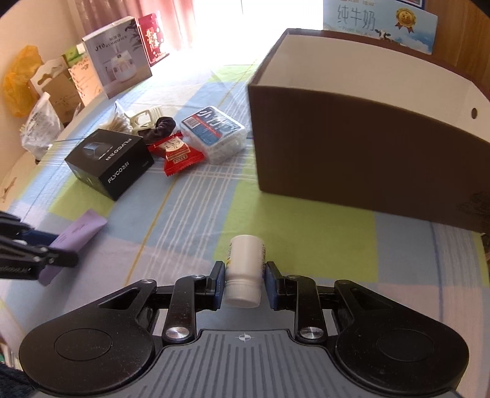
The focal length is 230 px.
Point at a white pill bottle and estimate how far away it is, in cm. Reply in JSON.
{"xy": [244, 274], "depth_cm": 12.6}
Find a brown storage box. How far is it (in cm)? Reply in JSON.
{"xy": [358, 120], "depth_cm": 13.5}
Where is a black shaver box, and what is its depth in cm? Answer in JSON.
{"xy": [107, 160], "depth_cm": 23.8}
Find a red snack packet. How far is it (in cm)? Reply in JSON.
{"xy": [179, 155], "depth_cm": 26.1}
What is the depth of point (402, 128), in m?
0.124
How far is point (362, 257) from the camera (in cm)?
18.4
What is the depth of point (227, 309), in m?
0.173
